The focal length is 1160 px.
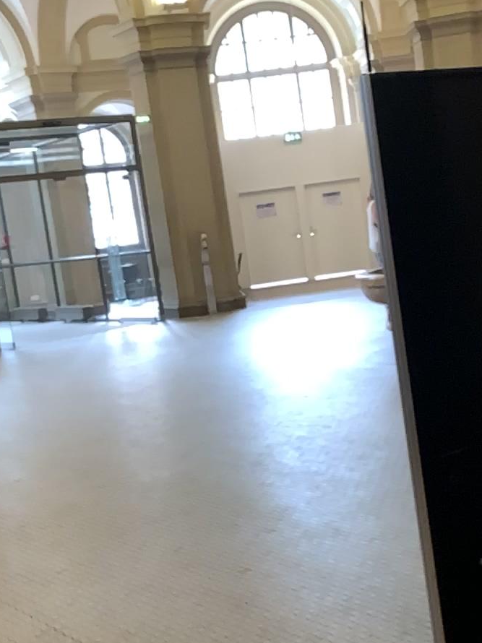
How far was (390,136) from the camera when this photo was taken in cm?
335

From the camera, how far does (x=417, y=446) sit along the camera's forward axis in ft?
11.0

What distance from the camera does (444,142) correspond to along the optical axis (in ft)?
11.1

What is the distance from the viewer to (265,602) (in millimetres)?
4366
